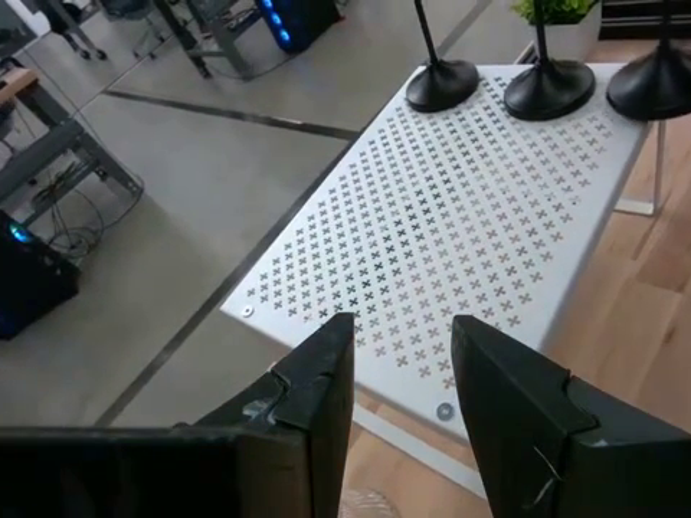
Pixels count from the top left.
(1) Of the surface at <144, 252> and the surface at <210, 64>, which one is farther from the camera?
A. the surface at <144, 252>
B. the surface at <210, 64>
Solution: B
(2) By how much does the camera's distance to the surface at <182, 127> exceed its distance to the surface at <131, 274>?
A. 2.2 feet
B. 1.5 feet
C. 1.1 feet
D. 3.1 feet
Solution: D
(3) How far is the surface at <625, 114> from me, looking through this camera?
A. 1.1 feet
B. 0.6 feet
Solution: A
(4) Estimate depth: the surface at <314, 135>.
A. 8.3 feet
B. 5.8 feet
Solution: A
(5) What's the range from the camera to the surface at <190, 143>?
A. 16.6 feet
B. 26.7 feet
C. 10.2 feet
Solution: C
